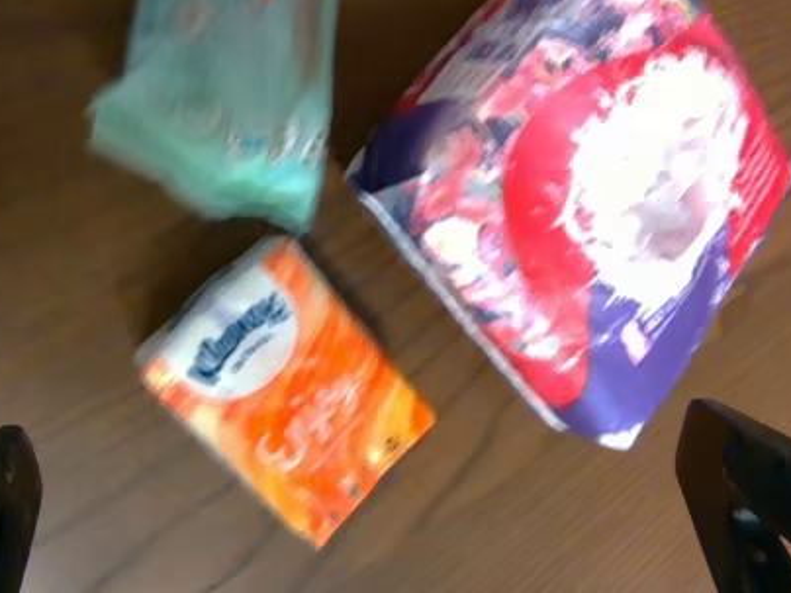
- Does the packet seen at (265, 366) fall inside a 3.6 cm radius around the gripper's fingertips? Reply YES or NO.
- NO
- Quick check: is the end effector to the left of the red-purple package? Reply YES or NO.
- YES
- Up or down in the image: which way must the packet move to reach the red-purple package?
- Up
